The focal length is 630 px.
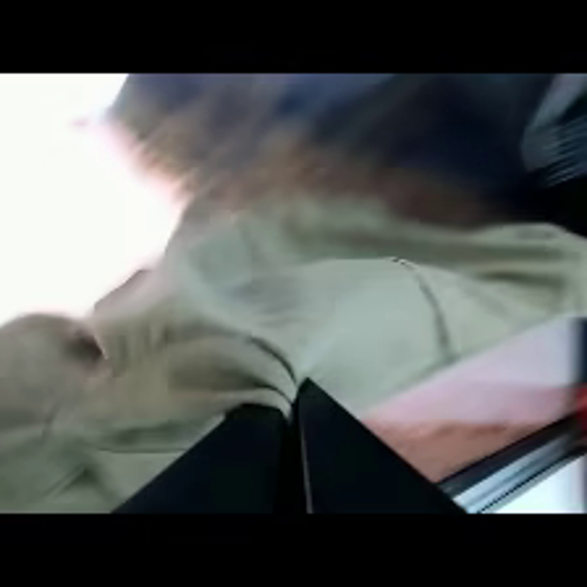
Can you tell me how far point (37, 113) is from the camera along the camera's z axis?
36.5 cm

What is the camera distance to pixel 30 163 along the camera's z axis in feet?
1.185

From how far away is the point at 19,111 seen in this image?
35.8 cm

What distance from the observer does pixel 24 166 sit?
0.359 m

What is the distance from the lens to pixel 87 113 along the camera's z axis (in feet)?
1.259
